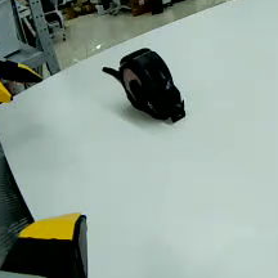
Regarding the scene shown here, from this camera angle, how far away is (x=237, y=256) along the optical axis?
189 mm

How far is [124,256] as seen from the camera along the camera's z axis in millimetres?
219

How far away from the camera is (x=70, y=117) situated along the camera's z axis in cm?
44.4

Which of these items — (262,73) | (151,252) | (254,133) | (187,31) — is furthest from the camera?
(187,31)

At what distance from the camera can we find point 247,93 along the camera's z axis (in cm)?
36.6

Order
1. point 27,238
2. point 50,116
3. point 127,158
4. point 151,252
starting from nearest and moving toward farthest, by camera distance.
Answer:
point 27,238, point 151,252, point 127,158, point 50,116

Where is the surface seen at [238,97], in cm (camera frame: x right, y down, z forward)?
(14.1, -5.8, 36.5)

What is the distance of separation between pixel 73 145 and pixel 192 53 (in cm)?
32.6

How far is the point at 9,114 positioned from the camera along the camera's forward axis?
1.727 feet

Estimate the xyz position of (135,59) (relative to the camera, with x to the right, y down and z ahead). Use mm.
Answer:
(-6, -102, 346)

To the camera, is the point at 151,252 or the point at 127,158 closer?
the point at 151,252

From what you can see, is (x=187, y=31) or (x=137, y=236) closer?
(x=137, y=236)

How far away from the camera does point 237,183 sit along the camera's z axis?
0.811 feet

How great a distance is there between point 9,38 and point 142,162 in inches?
44.25

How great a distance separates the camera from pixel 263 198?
223mm

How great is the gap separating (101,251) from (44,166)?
0.164 m

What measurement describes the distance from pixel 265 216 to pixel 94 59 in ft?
1.866

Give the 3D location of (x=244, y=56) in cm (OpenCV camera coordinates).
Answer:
(19.8, -15.7, 47.4)

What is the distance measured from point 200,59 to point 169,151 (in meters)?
0.268

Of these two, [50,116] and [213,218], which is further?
[50,116]

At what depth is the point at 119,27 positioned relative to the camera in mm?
3956

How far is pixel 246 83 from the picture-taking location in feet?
1.279

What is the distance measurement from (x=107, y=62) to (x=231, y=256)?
53.2 centimetres
